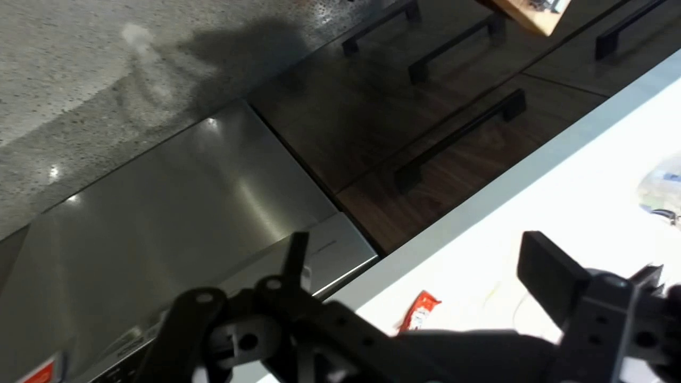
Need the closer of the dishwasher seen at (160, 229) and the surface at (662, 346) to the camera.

The surface at (662, 346).

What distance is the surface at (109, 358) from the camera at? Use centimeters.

About 47.0 cm.

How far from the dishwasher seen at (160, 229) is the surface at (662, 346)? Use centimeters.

About 70.9 cm.

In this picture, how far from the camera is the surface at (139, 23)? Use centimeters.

About 91.8 cm.

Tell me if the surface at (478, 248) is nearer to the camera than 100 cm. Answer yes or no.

Yes.

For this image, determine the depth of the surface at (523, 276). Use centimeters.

About 15.7 cm.

